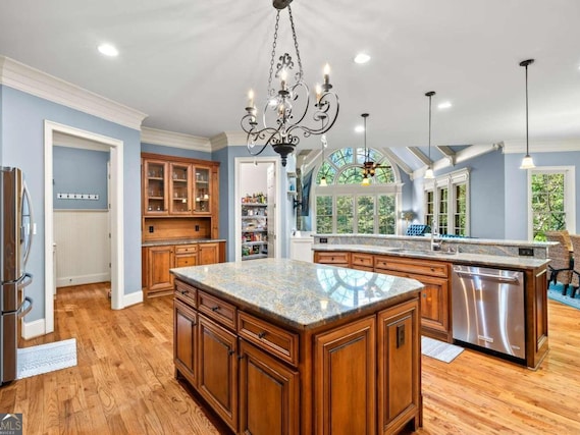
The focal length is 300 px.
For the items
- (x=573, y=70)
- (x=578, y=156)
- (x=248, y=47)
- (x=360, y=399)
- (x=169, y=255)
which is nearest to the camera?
(x=360, y=399)

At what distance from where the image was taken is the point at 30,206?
2346mm

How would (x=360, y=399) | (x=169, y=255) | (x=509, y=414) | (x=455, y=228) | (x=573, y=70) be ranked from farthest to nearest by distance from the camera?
(x=455, y=228), (x=169, y=255), (x=573, y=70), (x=509, y=414), (x=360, y=399)

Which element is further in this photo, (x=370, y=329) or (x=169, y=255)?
(x=169, y=255)

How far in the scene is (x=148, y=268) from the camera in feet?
14.8

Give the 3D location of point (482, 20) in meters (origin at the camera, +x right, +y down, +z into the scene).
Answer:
(1.41, -1.44, 2.24)

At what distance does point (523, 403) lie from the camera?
2092mm

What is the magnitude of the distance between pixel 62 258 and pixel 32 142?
9.37 feet

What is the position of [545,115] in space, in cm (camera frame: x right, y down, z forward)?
(364, -145, 437)

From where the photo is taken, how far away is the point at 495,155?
20.2 feet

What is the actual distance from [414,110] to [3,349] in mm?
4961

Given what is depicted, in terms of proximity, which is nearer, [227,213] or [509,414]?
[509,414]

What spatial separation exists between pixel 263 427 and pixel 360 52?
112 inches

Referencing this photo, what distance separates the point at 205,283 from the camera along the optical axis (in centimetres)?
182

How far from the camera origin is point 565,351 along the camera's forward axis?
2.87 metres

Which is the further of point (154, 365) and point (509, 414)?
point (154, 365)

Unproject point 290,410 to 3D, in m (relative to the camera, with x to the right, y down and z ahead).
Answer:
(0.00, 0.80, 1.24)

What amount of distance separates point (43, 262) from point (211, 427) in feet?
8.72

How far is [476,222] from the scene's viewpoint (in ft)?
21.9

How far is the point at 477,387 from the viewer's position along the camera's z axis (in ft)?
7.50

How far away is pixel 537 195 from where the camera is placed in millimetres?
5924

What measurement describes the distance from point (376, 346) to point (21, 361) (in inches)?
120

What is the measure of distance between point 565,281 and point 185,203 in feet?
20.4
